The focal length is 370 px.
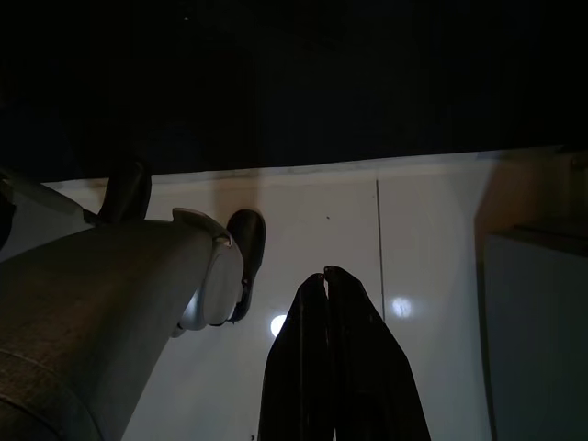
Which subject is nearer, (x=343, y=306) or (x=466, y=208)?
(x=343, y=306)

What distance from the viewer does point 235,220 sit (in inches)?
24.18

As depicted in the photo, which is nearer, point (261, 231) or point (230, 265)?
point (230, 265)

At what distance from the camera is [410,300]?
2.061 feet

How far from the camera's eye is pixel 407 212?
2.028ft

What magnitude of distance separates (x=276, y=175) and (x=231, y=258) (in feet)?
1.045

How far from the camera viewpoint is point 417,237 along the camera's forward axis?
621 mm

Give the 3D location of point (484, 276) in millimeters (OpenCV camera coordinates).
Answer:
(309, 97, 603)

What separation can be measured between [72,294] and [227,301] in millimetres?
199

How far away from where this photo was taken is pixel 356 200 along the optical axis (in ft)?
2.029

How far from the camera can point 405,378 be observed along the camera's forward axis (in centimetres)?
6.9

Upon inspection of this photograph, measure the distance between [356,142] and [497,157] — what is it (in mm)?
236

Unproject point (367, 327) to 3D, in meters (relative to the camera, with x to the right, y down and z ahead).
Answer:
(0.016, 0.023, 0.078)

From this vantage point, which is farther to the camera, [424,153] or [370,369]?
[424,153]

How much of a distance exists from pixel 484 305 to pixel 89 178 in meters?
0.704

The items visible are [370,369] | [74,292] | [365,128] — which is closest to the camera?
[370,369]

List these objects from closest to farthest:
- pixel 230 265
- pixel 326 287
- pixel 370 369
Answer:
1. pixel 370 369
2. pixel 326 287
3. pixel 230 265

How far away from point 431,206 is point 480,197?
0.083 m

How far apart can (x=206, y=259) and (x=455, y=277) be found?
0.502 m

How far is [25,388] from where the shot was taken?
0.105 meters

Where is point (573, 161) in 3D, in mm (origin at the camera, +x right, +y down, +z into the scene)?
(473, -93, 628)

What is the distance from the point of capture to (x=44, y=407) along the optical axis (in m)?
0.106

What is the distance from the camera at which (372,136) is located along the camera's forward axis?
0.608 meters
